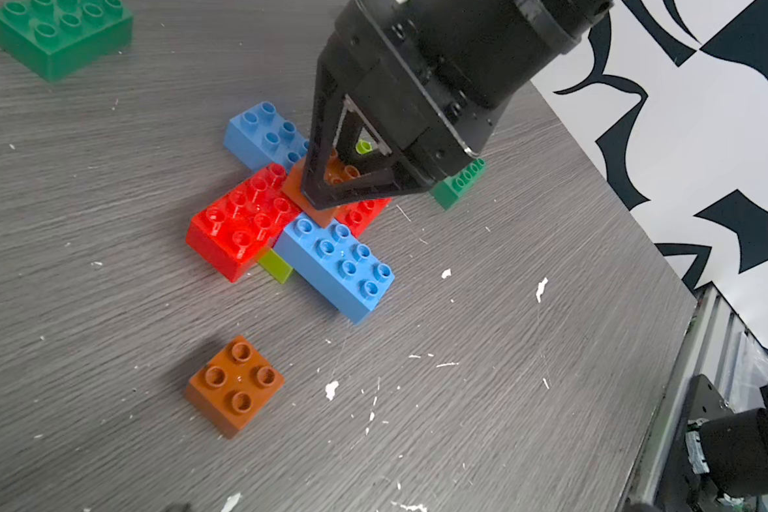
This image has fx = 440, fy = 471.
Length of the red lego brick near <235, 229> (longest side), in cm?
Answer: ~5.8 centimetres
